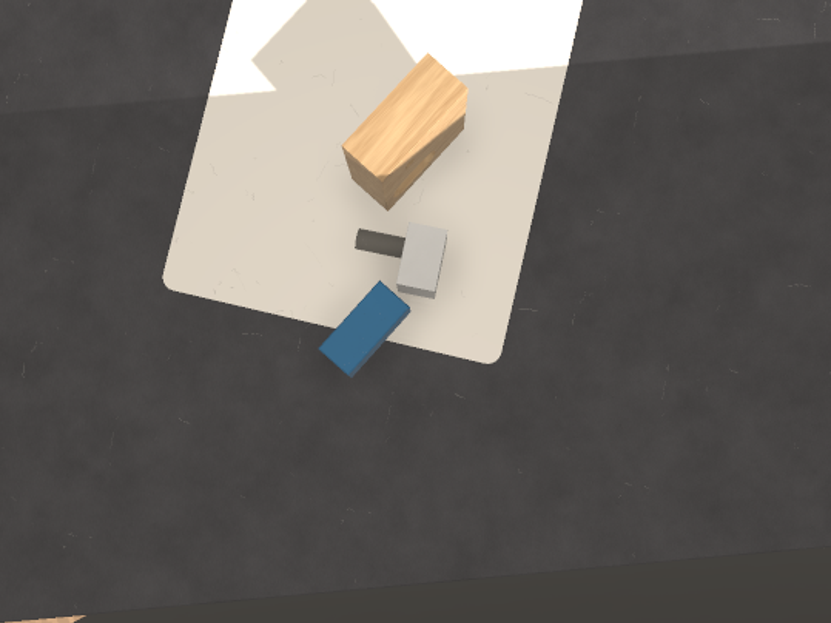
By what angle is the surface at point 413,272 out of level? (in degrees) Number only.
0
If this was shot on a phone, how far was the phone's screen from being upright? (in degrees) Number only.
83
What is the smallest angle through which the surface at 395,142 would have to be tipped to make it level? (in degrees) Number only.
0
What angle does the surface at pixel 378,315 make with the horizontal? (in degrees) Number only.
0
